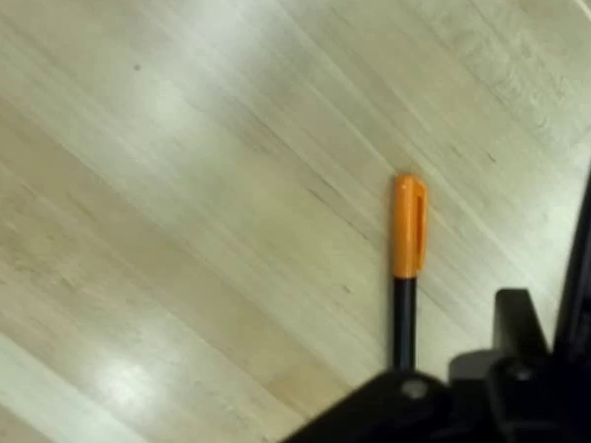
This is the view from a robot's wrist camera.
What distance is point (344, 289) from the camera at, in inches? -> 12 inches
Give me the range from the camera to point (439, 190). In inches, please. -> 11 inches
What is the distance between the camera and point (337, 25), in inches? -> 11 inches
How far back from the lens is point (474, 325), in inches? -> 12 inches
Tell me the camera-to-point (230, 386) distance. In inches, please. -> 12 inches
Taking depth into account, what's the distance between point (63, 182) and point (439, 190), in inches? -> 6 inches
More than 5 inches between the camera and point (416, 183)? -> yes
